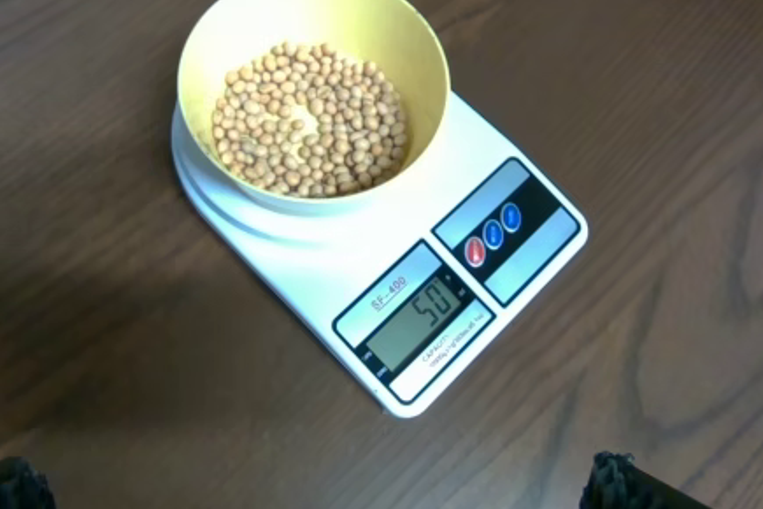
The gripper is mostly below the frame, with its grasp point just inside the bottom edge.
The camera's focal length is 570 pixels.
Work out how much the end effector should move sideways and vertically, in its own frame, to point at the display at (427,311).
5.4cm to the right, 6.1cm down
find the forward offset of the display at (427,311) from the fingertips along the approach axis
around 18.3cm
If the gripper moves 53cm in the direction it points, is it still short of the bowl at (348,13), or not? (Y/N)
N
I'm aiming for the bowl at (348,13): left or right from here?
right
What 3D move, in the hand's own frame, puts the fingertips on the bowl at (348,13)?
1.5cm to the right, 7.4cm up, 25.1cm forward
